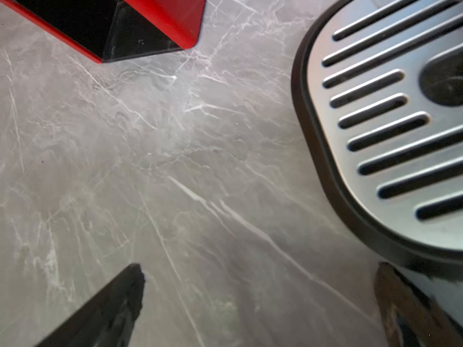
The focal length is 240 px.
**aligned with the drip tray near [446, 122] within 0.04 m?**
no

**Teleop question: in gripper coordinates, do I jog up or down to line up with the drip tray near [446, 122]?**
up

